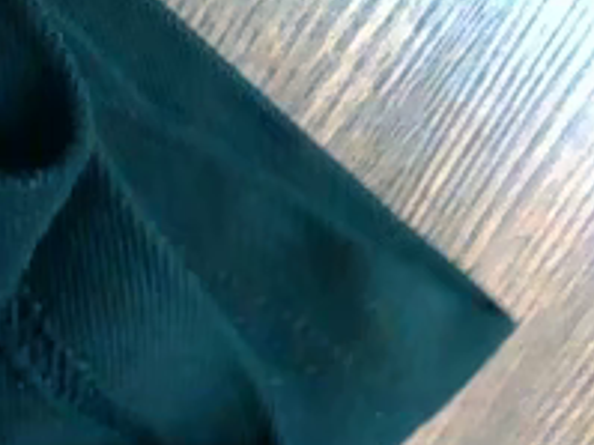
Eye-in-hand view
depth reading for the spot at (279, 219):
0.129 meters
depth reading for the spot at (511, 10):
0.139 meters
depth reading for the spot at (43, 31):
0.102 meters
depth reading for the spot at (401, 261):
0.138 meters
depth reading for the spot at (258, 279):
0.129 meters
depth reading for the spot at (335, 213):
0.134 meters
